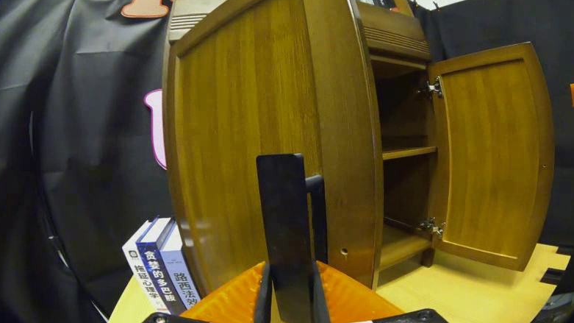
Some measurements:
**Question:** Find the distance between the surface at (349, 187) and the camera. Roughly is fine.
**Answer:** around 0.12 m

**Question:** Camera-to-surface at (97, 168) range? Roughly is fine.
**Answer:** around 0.46 m

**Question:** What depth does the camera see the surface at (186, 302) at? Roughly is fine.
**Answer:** around 0.32 m

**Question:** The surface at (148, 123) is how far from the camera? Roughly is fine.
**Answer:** around 0.56 m

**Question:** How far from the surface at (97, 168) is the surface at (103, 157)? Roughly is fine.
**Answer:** around 0.04 m

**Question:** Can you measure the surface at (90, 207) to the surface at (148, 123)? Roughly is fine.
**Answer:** around 0.31 m

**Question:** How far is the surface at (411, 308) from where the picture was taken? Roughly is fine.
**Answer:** around 0.36 m

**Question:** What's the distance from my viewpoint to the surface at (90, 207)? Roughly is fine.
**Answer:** around 0.44 m

